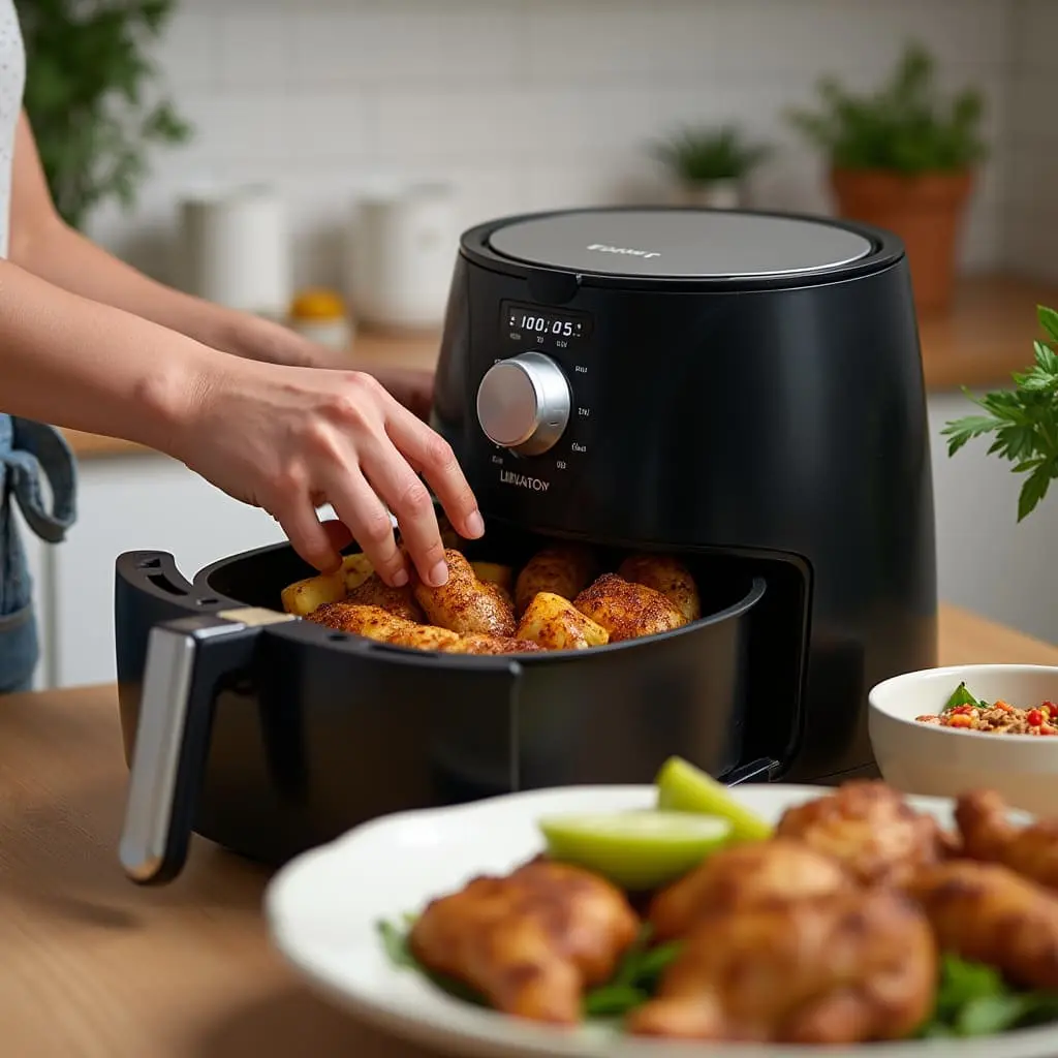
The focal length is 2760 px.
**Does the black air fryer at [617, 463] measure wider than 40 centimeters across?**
nope

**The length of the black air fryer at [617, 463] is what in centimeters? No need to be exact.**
~46 centimeters

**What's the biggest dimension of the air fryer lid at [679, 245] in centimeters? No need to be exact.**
~20 centimeters

